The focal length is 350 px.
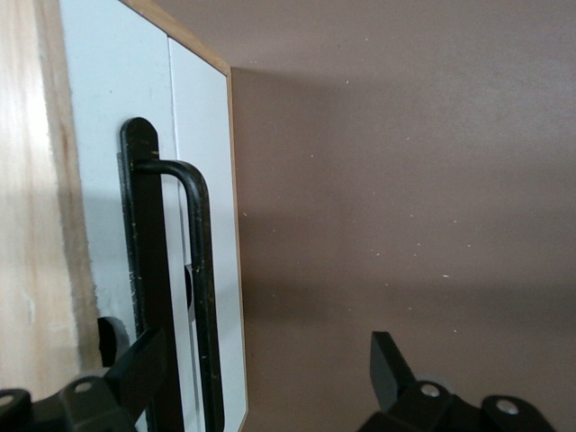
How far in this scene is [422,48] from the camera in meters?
0.29

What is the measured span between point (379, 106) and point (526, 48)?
0.394 ft

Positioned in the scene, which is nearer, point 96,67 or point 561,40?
point 96,67

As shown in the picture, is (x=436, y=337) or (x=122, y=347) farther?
(x=436, y=337)

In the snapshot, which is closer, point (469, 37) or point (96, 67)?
point (96, 67)

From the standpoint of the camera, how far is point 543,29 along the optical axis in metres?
0.27

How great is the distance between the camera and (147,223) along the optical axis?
175 mm

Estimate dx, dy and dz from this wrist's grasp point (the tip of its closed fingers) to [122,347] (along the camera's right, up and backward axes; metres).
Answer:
(-0.069, 0.002, 0.001)

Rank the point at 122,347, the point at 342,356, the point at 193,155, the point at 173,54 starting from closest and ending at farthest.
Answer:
the point at 122,347, the point at 173,54, the point at 193,155, the point at 342,356

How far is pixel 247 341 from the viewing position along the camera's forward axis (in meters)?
0.36

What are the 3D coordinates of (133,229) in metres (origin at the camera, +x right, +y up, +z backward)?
(-0.075, -0.005, -0.166)

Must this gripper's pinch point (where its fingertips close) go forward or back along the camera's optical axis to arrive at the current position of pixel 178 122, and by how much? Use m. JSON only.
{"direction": "forward", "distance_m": 0.052}

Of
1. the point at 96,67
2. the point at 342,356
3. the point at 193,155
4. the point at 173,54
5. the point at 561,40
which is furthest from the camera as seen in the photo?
the point at 342,356

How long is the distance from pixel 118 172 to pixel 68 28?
2.31 inches

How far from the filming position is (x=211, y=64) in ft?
0.89

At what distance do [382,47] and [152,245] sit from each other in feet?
0.80

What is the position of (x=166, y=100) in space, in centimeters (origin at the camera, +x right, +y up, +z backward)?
(-7.2, 6.9, -20.1)

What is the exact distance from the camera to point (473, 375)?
32.2 centimetres

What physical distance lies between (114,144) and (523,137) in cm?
30.1

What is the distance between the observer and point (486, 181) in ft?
0.97

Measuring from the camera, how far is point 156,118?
0.625 feet

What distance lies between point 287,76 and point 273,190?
0.334 feet

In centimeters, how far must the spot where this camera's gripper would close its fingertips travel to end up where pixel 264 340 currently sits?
19.8

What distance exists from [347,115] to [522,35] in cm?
14.7

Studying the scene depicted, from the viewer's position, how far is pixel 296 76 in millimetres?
307

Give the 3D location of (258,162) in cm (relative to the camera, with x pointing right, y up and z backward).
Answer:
(-3.0, 5.3, -32.5)

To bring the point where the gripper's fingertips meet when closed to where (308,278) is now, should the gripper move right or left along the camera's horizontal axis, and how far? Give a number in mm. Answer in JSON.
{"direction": "right", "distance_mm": 27}
